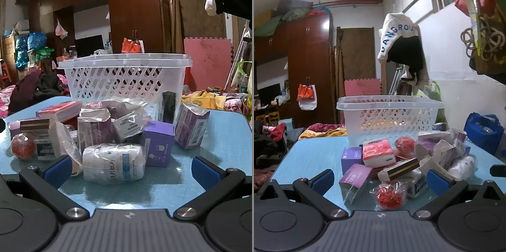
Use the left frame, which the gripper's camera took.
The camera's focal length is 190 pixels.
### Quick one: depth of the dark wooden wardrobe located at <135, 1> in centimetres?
229.4 centimeters

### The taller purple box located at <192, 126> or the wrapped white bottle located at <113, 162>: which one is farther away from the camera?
the taller purple box

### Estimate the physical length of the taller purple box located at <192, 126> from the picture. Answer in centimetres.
6.8 centimeters

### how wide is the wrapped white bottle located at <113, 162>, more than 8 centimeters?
no

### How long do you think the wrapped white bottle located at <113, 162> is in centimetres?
7.0 centimeters

